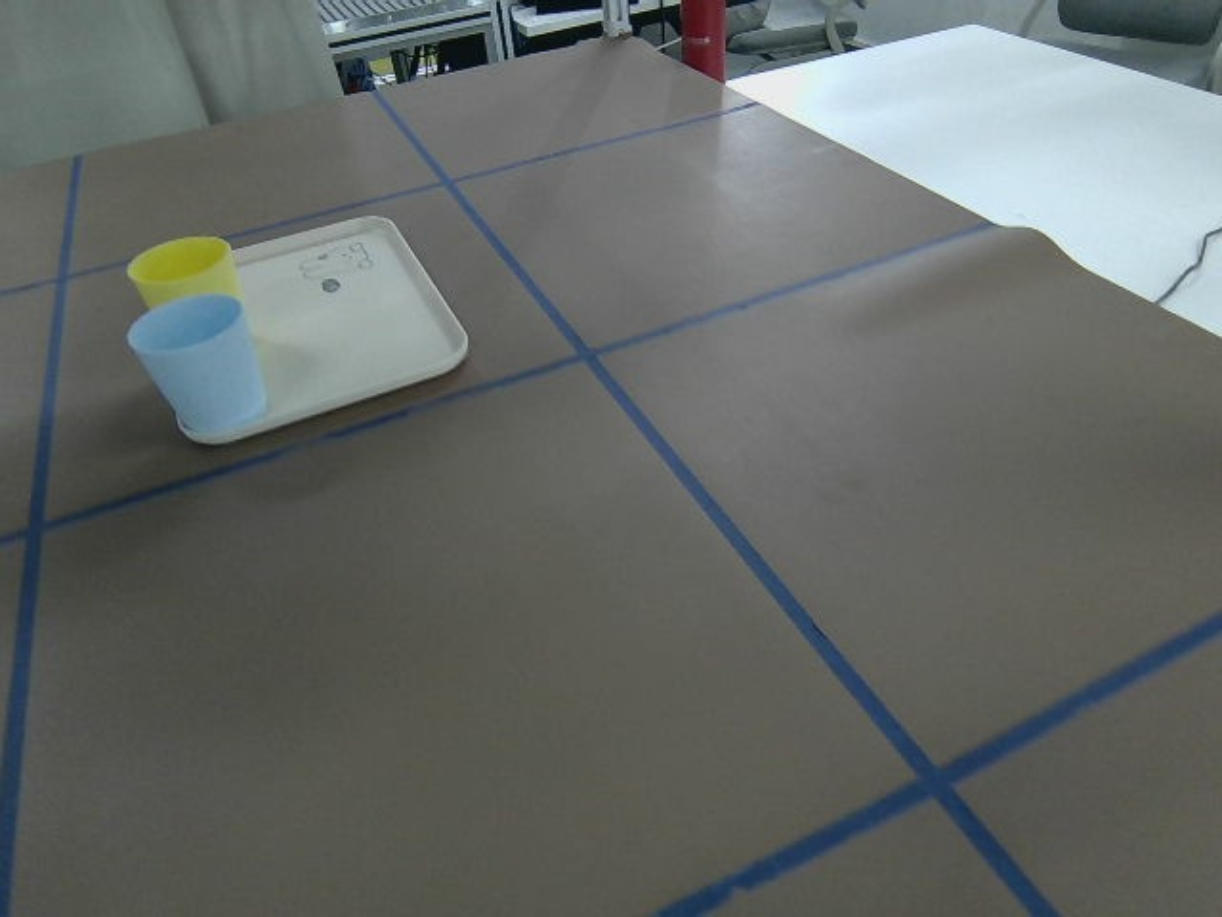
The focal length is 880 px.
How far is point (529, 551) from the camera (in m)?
0.526
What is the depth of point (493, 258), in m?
0.825
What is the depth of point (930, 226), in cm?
79.6
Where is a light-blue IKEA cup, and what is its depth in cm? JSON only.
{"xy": [193, 342], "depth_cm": 64.0}
